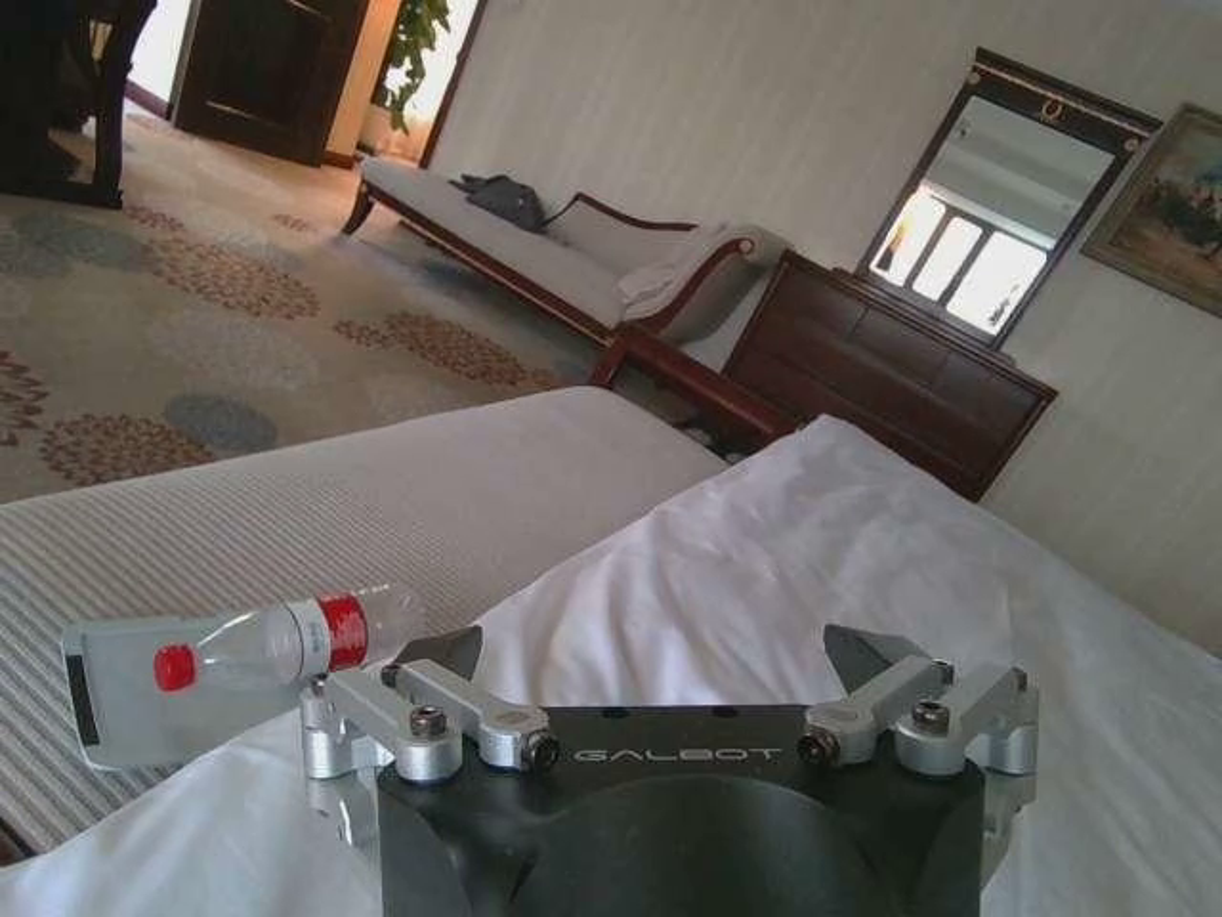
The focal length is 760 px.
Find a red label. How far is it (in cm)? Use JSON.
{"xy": [340, 610], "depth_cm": 62.3}
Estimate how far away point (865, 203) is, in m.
3.361
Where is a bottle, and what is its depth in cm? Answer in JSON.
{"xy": [281, 644], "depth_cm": 58.6}
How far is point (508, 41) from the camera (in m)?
3.879
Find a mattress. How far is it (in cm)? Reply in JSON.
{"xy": [461, 505], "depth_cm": 99.8}
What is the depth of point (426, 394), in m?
2.399
